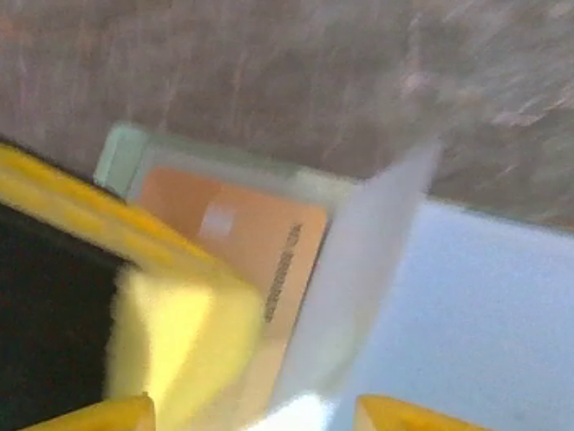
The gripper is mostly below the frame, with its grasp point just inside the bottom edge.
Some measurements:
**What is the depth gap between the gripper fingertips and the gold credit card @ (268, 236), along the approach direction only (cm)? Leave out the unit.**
7.1

